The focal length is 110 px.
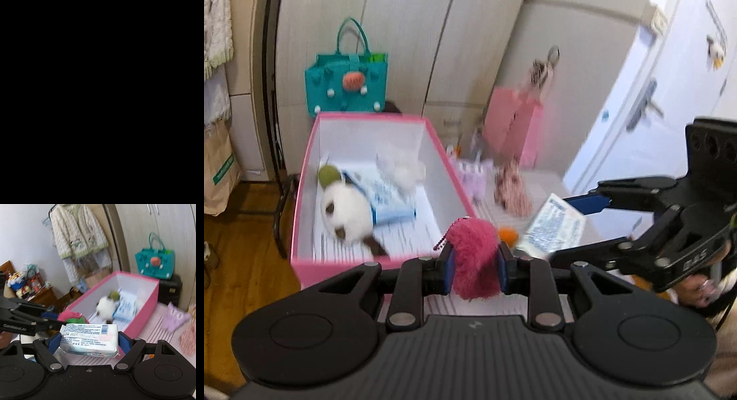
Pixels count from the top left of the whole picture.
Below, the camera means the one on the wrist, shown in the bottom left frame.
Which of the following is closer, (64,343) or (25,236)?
(64,343)

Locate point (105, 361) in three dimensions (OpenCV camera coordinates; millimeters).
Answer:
(24, 172, 296)

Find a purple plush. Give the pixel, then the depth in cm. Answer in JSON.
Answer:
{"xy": [175, 317], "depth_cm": 30.9}

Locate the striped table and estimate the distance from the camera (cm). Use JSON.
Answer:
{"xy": [157, 336], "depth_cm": 31.5}

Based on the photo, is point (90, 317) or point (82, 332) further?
point (90, 317)

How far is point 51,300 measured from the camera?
4.275 ft

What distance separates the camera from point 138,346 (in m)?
0.08

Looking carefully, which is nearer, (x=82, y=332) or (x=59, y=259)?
(x=82, y=332)

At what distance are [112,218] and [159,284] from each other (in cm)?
85.6

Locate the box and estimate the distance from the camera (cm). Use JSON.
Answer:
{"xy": [142, 318], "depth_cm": 31.2}

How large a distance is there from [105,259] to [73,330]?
1315 mm

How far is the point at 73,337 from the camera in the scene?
12.9 cm

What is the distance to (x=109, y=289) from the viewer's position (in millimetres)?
492

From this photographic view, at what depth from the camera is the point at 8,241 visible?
0.95 metres

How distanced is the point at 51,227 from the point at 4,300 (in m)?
1.59

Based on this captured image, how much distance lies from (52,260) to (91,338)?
164.0 cm

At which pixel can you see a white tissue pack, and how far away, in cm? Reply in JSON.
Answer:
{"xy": [89, 336], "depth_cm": 13.0}

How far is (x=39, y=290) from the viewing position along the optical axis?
4.017ft

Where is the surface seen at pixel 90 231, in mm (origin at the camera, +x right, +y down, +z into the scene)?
(-71, -768, 1048)

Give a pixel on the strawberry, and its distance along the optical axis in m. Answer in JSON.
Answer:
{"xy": [71, 317], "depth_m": 0.190}

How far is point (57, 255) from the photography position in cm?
150.6

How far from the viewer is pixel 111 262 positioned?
4.514 feet
